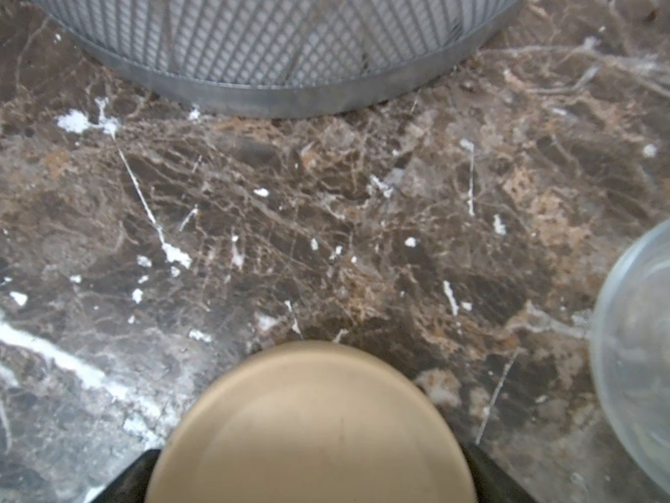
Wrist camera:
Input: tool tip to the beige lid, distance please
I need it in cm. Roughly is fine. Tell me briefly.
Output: It's 2cm.
